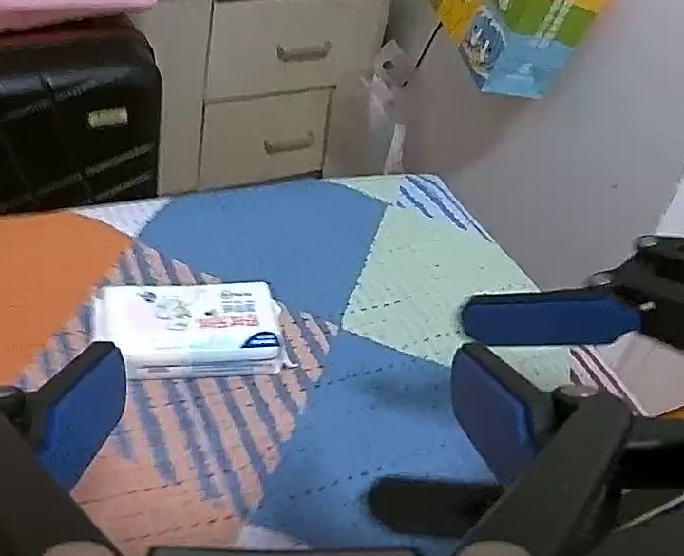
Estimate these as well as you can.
How far would I have to move to get from the surface at (436, 112) to the surface at (517, 307) in a straight line?
[A] 4408mm
[B] 2087mm
[C] 468mm
[D] 988mm
Answer: [D]
Which has the larger depth value, the surface at (385, 182) or the surface at (517, 307)?
[A] the surface at (385, 182)
[B] the surface at (517, 307)
Answer: [A]
Length of the straight line joining the surface at (4, 59) and the surface at (182, 240)?
[A] 338mm
[B] 1173mm
[C] 511mm
[D] 774mm
Answer: [C]
